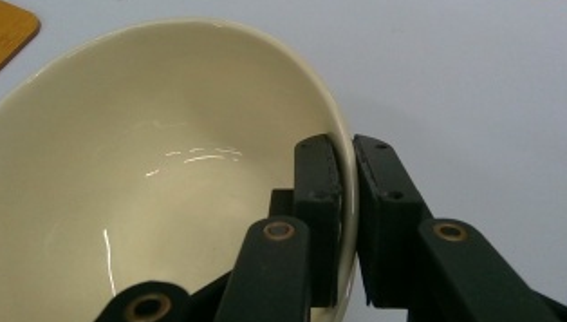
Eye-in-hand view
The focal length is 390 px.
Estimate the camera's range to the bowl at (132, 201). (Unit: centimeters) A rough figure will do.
19 cm.
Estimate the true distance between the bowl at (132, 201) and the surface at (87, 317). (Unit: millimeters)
51 mm.
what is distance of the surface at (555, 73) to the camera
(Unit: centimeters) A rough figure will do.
26 cm.
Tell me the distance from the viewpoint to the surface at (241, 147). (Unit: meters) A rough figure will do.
0.19 m.
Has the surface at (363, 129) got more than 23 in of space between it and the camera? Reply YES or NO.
NO.
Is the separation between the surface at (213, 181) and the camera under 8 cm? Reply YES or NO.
NO.
